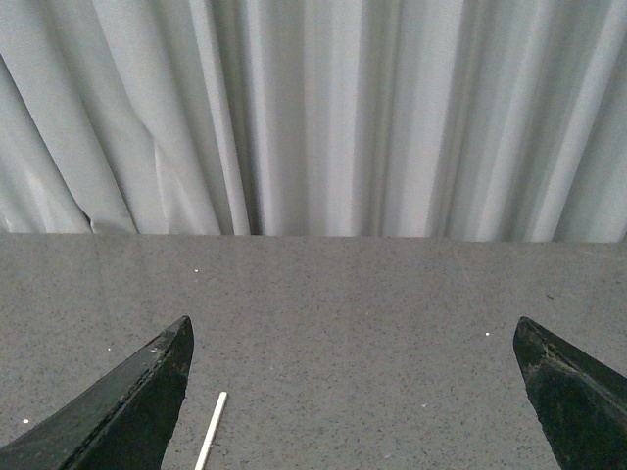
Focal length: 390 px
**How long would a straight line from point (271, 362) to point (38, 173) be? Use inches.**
20.5 inches

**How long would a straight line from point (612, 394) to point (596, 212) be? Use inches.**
28.7 inches

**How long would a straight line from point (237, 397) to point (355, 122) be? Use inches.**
16.5 inches

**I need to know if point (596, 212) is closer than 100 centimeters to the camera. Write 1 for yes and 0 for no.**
1

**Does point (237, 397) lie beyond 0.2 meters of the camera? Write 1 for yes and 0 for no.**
1

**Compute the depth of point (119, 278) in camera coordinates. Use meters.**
0.594 meters

